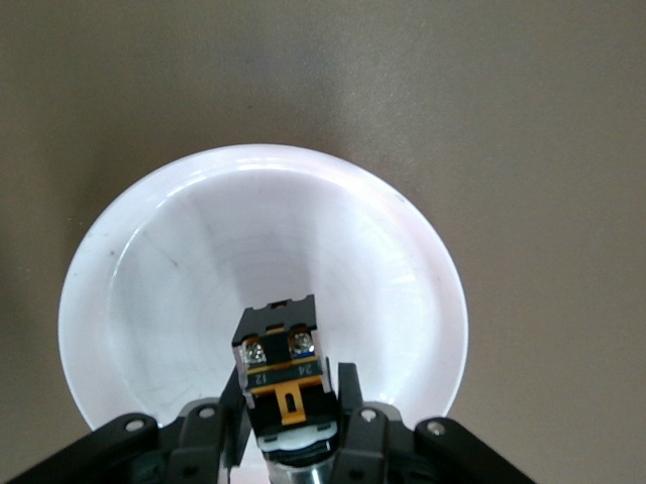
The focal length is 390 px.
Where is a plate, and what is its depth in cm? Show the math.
Location: (232, 229)
Opposite edges: (63, 287), (460, 284)
Span in the image = sqrt((460 - 63)**2 + (287 - 284)**2) = 397 px
Physical span ~ 17.5 cm
Distance from the camera = focal length * physical span / span in the image = 390 * 17.5 / 397 = 17.2 cm
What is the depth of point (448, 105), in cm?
17.4
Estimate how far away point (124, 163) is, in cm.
17.3
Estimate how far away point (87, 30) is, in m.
0.159
